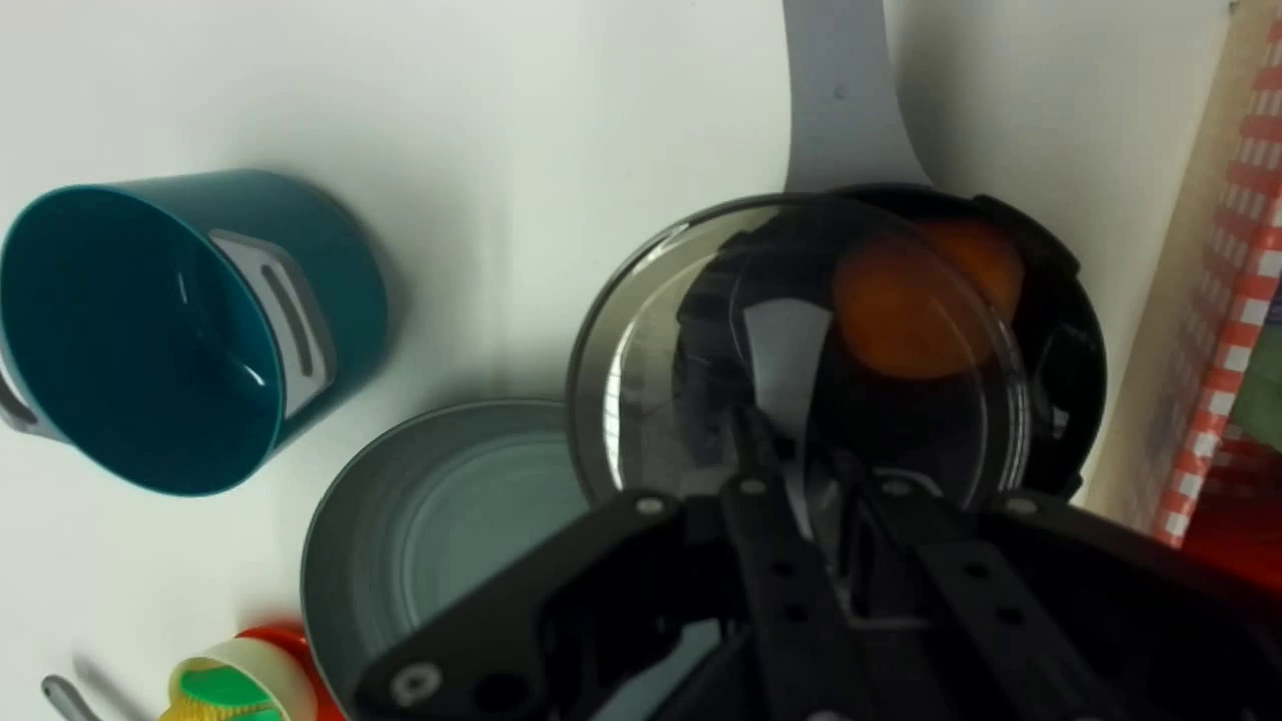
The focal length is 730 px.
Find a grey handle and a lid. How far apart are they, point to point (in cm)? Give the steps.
Grey handle: pixel (273, 276), depth ≈ 23.5 cm
Lid: pixel (789, 308), depth ≈ 17.7 cm
Difference across the image ≈ 15.4 cm
Depth difference = 23.5 − 17.7 = 5.8 cm
Total distance = √(difference across the image² + depth difference²) = √(15.4² + 5.8²) = 16.5 cm
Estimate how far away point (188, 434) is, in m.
0.307
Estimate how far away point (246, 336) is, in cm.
34.0
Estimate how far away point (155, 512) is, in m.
0.398
